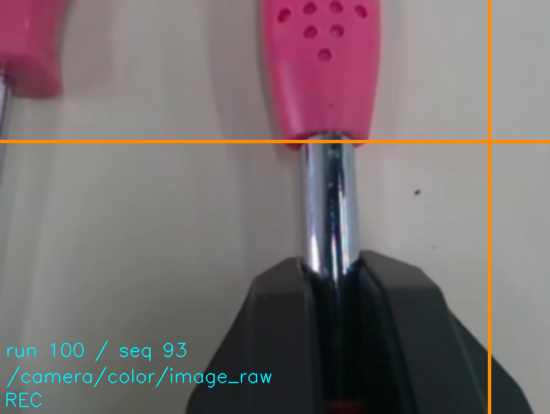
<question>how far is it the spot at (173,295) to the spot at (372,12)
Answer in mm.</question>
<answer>roughly 60 millimeters</answer>
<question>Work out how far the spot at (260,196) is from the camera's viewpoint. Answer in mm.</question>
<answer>roughly 104 millimeters</answer>
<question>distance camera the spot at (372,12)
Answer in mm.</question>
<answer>roughly 99 millimeters</answer>
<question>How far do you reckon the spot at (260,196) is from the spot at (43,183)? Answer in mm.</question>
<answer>roughly 39 millimeters</answer>
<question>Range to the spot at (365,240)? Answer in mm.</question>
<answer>roughly 103 millimeters</answer>
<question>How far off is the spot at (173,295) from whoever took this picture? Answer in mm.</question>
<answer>roughly 97 millimeters</answer>
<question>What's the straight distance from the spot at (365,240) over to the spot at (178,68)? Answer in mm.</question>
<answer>roughly 48 millimeters</answer>
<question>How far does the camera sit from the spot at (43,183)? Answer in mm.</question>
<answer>roughly 102 millimeters</answer>
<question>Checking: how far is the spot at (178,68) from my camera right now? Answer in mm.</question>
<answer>roughly 109 millimeters</answer>
